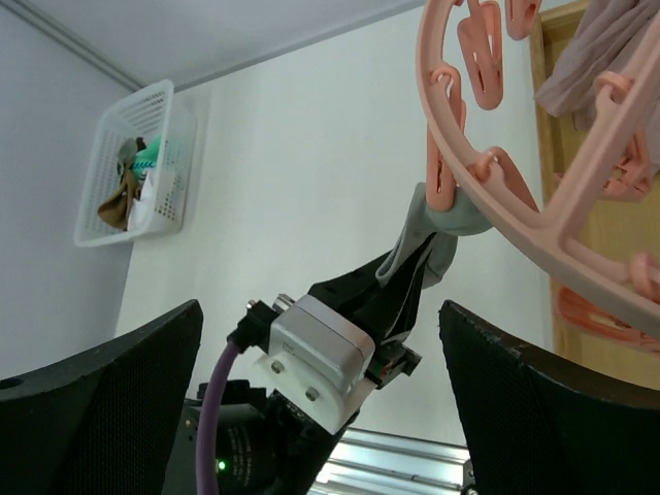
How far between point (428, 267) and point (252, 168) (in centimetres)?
59.4

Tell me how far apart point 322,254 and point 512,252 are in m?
0.29

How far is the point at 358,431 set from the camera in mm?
561

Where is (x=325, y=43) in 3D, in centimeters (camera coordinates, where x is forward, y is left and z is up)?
(79.6, 0.9, 41.1)

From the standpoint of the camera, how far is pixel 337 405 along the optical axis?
0.18 meters

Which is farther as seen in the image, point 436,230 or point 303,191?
point 303,191

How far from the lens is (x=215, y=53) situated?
2.975 ft

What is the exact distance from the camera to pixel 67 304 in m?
0.87

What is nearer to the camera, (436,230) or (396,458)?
(436,230)

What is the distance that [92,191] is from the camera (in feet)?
2.98

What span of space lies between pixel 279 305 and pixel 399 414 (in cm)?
42.0

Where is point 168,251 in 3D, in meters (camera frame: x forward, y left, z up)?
(0.859, 0.344, 0.000)

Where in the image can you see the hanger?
(495,196)

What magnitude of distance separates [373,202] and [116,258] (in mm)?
672

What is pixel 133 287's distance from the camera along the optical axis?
88.6 cm

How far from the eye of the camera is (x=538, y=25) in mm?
534

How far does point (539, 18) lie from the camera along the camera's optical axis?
0.54 meters

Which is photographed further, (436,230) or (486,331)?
(436,230)
